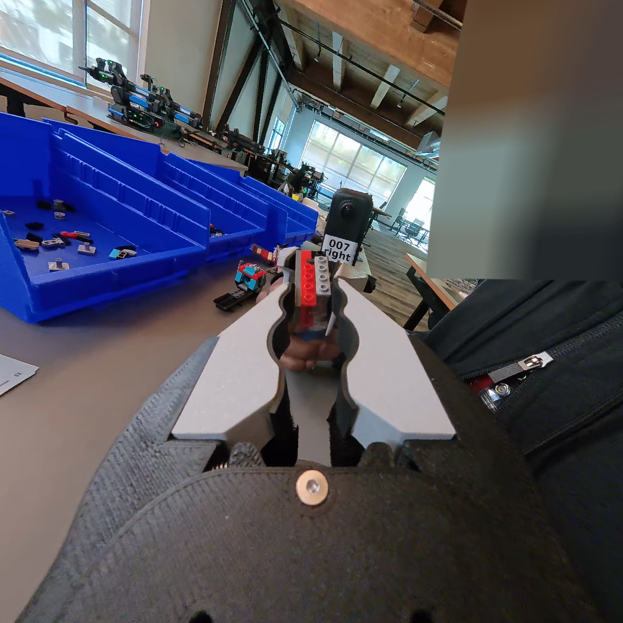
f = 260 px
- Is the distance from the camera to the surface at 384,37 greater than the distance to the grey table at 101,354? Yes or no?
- yes
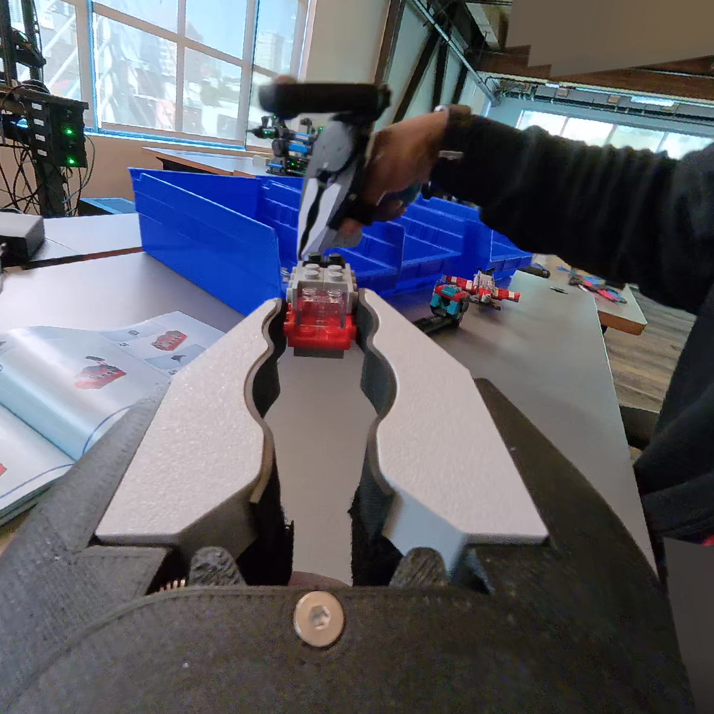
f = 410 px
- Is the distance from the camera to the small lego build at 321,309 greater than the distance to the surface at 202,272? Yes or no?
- no
